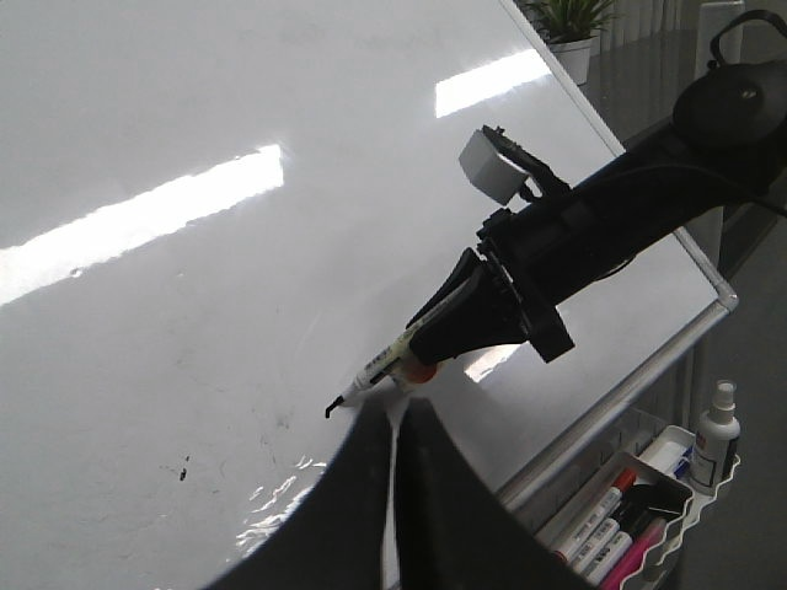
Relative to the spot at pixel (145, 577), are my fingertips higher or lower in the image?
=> higher
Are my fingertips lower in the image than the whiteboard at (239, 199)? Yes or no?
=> yes
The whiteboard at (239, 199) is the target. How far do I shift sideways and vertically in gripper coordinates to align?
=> 10.7 cm left, then 3.4 cm down
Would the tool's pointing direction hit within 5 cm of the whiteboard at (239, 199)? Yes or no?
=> no
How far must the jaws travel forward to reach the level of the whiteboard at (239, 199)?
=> 33.3 cm
